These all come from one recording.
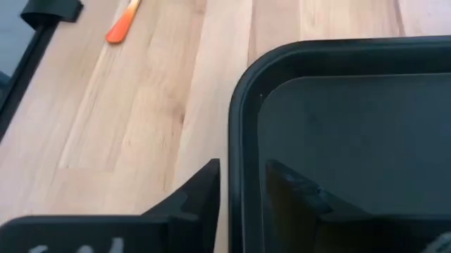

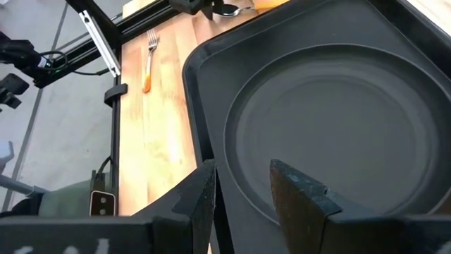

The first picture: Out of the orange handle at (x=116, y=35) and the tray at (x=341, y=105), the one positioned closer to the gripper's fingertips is the tray.
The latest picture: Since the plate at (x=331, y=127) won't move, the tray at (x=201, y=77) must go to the right in the image to meet it.
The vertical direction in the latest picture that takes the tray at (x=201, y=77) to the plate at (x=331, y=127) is down.
